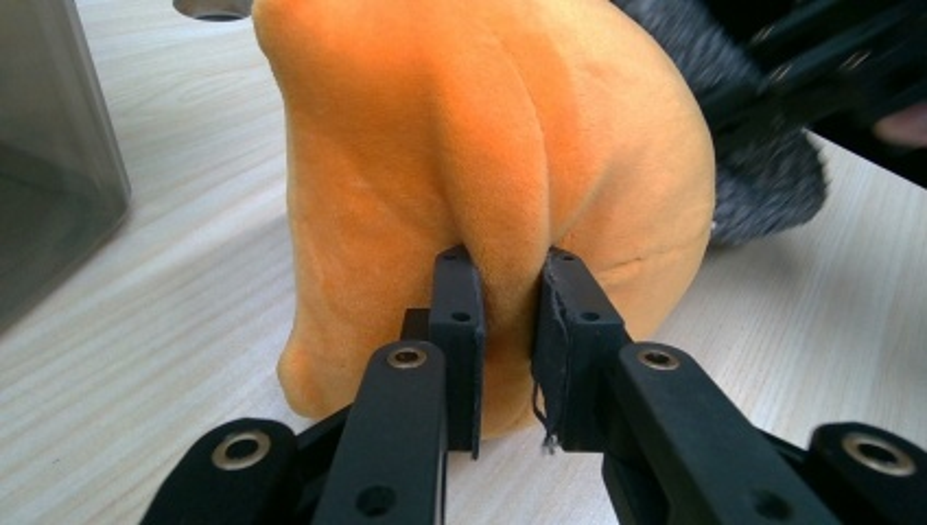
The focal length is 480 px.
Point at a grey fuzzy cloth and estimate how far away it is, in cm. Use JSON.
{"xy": [770, 182], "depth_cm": 18.4}
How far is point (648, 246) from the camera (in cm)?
11.5
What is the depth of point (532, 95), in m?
0.092
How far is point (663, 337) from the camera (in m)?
0.197
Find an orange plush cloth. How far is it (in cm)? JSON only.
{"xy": [497, 132], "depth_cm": 8.5}
